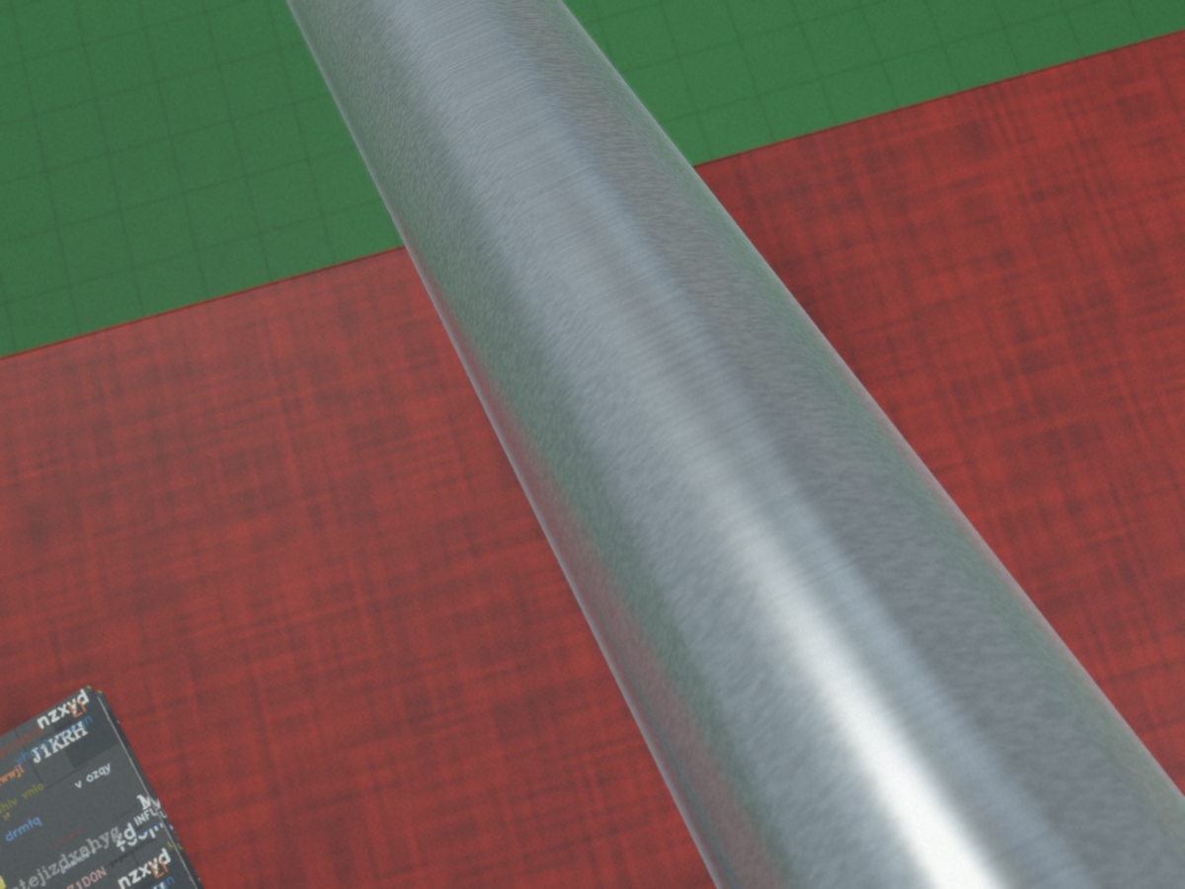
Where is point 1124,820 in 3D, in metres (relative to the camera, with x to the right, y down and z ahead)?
(0.046, 0.033, 0.148)

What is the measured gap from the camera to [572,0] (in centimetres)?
128.3

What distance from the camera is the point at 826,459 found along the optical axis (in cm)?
18.5

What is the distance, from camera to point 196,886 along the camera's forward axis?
0.475 m

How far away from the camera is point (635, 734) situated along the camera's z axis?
1.585 ft

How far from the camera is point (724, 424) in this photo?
0.626 feet

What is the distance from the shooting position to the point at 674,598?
18.0 centimetres

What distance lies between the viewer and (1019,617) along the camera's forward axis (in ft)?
0.561

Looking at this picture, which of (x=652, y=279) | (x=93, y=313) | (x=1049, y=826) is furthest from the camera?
(x=93, y=313)

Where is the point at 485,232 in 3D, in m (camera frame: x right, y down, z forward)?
(-0.015, -0.029, 0.235)

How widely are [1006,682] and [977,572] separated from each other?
0.017m

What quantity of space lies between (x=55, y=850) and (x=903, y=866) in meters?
0.375

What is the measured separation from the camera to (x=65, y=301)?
4.044 ft

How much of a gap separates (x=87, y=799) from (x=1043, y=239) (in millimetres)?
325

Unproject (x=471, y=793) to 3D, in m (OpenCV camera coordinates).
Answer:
(-0.034, 0.099, 0.481)

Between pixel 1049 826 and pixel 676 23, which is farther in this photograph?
pixel 676 23

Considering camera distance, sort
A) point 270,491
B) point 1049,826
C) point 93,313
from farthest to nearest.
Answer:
1. point 93,313
2. point 270,491
3. point 1049,826

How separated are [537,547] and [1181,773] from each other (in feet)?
0.629

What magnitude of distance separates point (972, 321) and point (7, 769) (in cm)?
30.9

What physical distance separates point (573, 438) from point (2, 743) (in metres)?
0.332

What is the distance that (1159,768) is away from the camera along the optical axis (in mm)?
159

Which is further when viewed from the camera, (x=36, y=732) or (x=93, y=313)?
(x=93, y=313)
